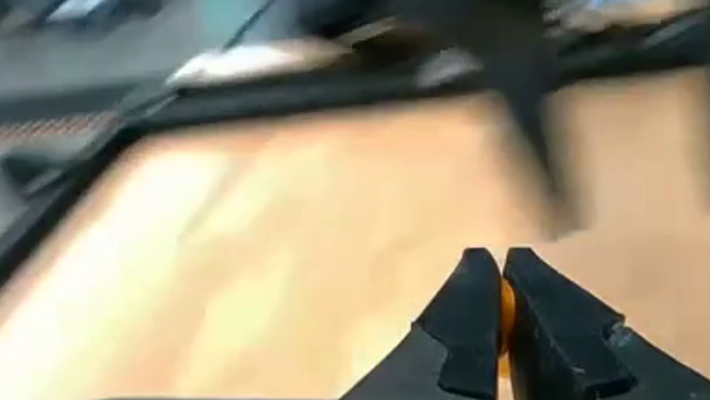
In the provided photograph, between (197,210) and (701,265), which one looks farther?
(197,210)

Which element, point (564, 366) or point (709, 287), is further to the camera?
point (709, 287)

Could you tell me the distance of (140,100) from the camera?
60.2 cm

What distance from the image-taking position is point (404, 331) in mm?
310

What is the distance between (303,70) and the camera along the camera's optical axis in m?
0.579

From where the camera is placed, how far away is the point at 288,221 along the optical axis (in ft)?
1.362

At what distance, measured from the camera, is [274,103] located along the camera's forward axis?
540 millimetres

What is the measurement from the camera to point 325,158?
46.9cm

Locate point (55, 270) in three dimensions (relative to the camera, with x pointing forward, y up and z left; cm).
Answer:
(43.9, -4.8, 20.1)

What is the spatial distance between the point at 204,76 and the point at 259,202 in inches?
9.33

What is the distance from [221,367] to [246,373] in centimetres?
1.7

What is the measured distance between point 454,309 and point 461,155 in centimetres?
35.6

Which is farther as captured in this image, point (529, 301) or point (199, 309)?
point (199, 309)

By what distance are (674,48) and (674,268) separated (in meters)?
0.230

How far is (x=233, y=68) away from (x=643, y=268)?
0.465 metres

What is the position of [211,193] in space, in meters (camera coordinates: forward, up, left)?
(0.469, 0.005, 0.106)

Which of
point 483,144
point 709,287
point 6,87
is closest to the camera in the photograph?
point 709,287

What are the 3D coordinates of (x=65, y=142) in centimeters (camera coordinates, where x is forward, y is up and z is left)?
(55.8, 5.1, 24.9)

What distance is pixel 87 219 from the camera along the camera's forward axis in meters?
0.484

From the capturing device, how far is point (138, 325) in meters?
0.370

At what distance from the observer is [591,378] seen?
59 mm

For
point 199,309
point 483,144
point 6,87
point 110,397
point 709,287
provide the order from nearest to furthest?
point 709,287 < point 110,397 < point 199,309 < point 483,144 < point 6,87

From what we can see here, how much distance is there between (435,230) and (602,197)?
0.106 metres
